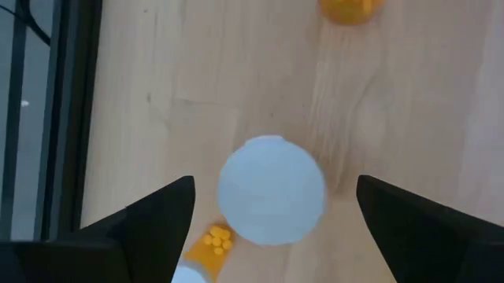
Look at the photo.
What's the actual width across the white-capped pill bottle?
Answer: The width across the white-capped pill bottle works out to 44 mm.
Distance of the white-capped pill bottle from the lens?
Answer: The photo places the white-capped pill bottle at a depth of 102 mm.
